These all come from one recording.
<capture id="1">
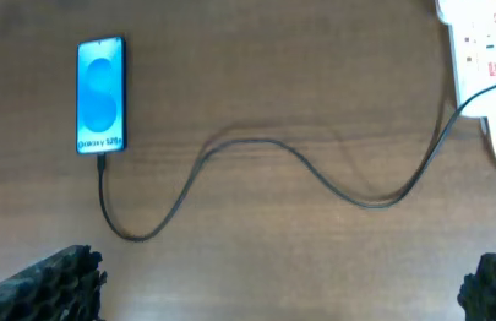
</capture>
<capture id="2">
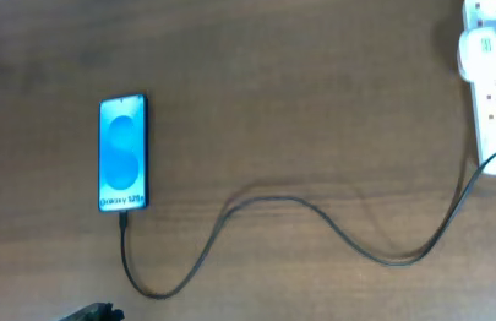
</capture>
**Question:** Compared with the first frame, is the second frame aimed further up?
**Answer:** Yes

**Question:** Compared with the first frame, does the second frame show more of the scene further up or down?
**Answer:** Up

